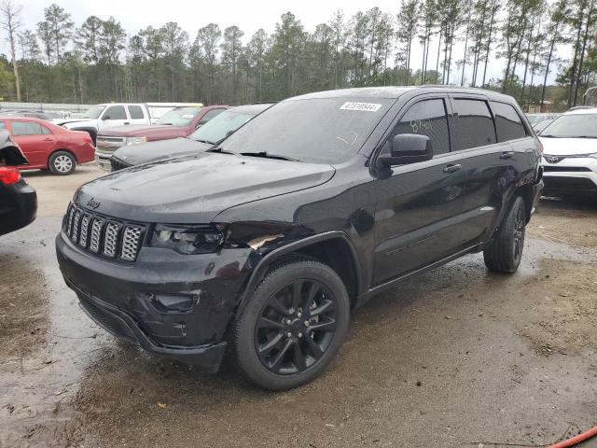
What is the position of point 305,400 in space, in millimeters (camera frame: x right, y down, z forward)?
(41, 1042, 2793)

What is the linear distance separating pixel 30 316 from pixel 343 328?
2629 mm

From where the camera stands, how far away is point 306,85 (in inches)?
2854

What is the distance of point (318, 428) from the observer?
255 centimetres

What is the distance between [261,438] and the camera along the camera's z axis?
2475 mm

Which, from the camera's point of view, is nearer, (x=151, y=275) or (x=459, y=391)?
(x=151, y=275)

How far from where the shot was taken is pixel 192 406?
2.72m

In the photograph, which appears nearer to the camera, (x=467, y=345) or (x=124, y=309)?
(x=124, y=309)

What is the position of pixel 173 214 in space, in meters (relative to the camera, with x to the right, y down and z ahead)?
(-0.64, -0.05, 2.43)

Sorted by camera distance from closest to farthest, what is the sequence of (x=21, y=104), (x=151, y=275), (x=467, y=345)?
(x=151, y=275) < (x=467, y=345) < (x=21, y=104)

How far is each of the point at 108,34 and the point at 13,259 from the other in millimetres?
73352

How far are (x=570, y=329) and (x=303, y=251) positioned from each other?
2.43m

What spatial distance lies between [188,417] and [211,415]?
12cm

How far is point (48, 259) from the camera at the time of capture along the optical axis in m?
5.36

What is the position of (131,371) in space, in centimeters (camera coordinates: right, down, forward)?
(-109, 95, 308)

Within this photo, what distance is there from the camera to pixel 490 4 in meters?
53.8

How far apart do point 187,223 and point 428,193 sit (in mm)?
1906

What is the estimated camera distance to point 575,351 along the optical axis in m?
3.43

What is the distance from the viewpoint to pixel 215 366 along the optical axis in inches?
99.7

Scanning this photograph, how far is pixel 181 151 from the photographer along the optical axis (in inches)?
282

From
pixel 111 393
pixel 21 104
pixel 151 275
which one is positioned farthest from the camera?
pixel 21 104

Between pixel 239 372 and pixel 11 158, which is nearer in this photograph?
pixel 239 372

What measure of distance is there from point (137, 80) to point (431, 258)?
254ft
